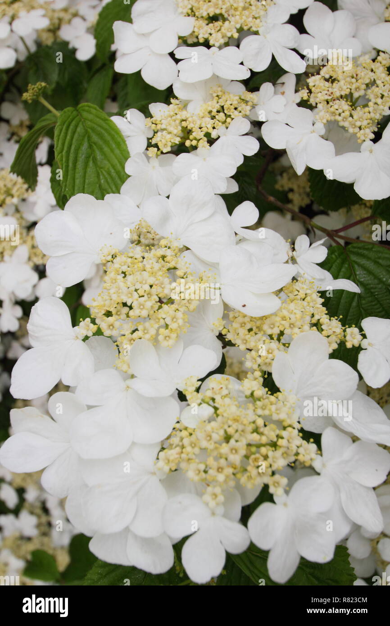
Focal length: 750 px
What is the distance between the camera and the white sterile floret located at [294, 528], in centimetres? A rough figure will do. 25
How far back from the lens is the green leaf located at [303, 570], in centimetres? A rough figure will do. 28
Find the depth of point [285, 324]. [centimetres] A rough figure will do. 27
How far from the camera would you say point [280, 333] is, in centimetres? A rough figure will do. 28
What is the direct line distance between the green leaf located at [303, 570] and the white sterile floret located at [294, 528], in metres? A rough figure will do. 0.04
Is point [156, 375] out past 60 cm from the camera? no
